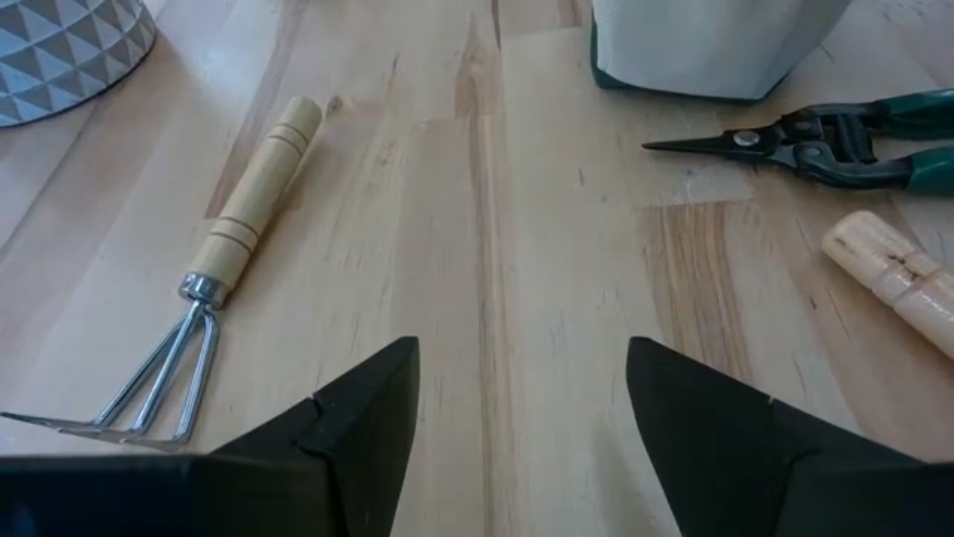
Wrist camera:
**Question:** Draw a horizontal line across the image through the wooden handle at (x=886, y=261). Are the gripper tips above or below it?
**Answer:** Below.

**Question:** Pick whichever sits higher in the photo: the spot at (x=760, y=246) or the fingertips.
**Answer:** The spot at (x=760, y=246).

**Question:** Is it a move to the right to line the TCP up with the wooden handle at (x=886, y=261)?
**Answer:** Yes

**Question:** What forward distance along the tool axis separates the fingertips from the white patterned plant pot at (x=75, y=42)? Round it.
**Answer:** 7 inches.

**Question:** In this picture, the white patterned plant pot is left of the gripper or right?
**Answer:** Left!

